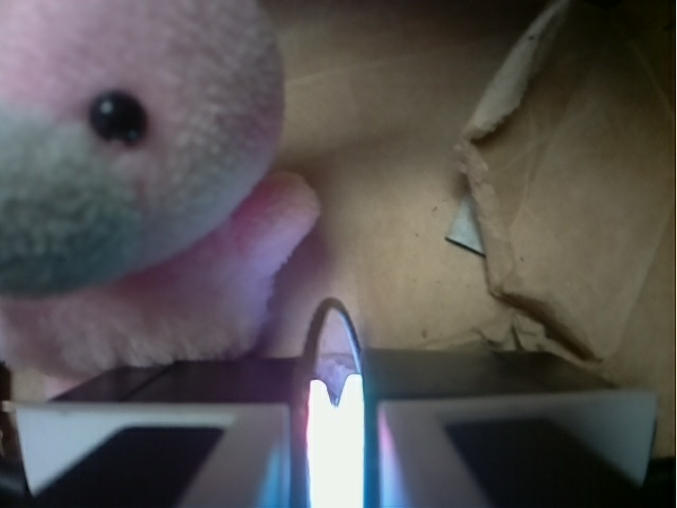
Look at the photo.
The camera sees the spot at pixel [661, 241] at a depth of 6.4 cm.
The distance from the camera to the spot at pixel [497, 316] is 6.5 cm.
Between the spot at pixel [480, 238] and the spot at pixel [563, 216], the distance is 1.8 cm.
